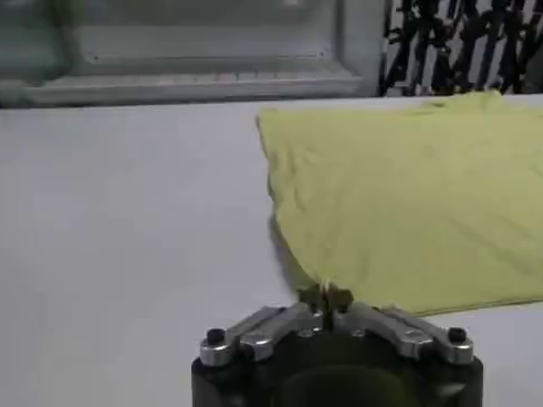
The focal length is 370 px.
Input: Check if the spot at pixel [390, 80] is closer to camera than the spot at pixel [236, 108]. (yes/no)
Output: no
Input: Is the spot at pixel [396, 218] nearer to the camera than the spot at pixel [236, 48], or the other way round?
Output: the spot at pixel [396, 218]
Input: How far into the scene is the spot at pixel [20, 327], counting from the camera, in metres?
Output: about 0.22 m
Input: Estimate the camera's range to the spot at pixel [212, 27]. (in metres)
Output: about 1.28 m
Input: What's the 3D distance the spot at pixel [212, 27] to the spot at pixel [390, 80], in metres?
Output: about 0.66 m
Input: What's the distance between the spot at pixel [396, 218] and the spot at pixel [20, 327], in metres?
Output: about 0.27 m
